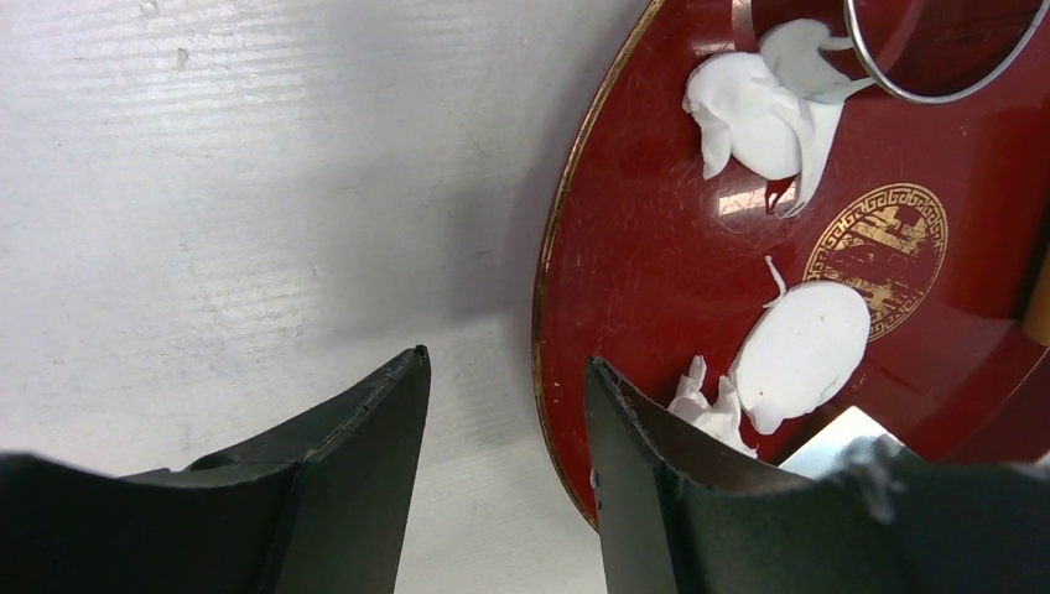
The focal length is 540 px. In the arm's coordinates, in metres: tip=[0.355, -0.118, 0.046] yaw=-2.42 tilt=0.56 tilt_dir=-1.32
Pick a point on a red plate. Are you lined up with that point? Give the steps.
Red plate: pixel (916, 228)
Where the gripper would land: (479, 314)
Gap right in the picture ≈ 0.174 m
Gap up in the picture ≈ 0.020 m
Picture right, in the arm's axes = (cos(yaw), sin(yaw)) = (cos(-2.42), sin(-2.42)) = (-0.751, -0.661)
Picture up, in the arm's axes = (-sin(yaw), cos(yaw)) = (0.661, -0.751)
Move = gap right * picture right + gap up * picture up = 0.174 * (-0.751, -0.661) + 0.020 * (0.661, -0.751) = (-0.117, -0.130) m
New position = tip + move = (0.355, -0.118) + (-0.117, -0.130) = (0.238, -0.248) m
Length of the move = sqrt((-0.117)^2 + (-0.130)^2) = 0.175 m
Lined up (within 0.02 m)? 0.175 >= 0.02, so no
